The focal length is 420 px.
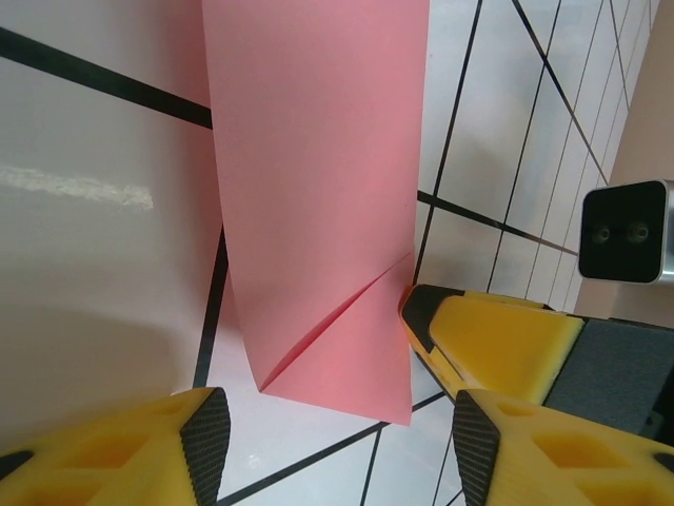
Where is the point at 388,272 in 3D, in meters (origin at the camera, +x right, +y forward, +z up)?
(0.019, 0.151, -0.006)

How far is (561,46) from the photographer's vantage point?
261 millimetres

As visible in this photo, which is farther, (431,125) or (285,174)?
(431,125)

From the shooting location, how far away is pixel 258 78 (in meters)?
0.09

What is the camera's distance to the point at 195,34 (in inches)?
3.17

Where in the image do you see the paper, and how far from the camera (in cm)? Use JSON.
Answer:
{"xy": [316, 200], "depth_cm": 11.2}

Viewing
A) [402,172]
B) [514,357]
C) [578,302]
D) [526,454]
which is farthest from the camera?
[578,302]

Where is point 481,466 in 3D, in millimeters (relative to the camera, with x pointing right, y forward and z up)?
(28, 79, -40)

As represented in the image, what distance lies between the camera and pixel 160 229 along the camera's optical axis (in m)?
0.08

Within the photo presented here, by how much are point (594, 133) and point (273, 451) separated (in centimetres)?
42.8

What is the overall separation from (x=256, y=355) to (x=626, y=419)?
104 mm

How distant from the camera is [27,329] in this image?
0.230ft

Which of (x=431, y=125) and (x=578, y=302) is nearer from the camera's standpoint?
(x=431, y=125)

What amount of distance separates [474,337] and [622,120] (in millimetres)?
553

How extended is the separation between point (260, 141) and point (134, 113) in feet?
0.09

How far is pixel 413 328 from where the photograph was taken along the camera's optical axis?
0.507 ft

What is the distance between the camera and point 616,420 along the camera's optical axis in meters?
0.12

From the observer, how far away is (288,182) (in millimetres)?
103
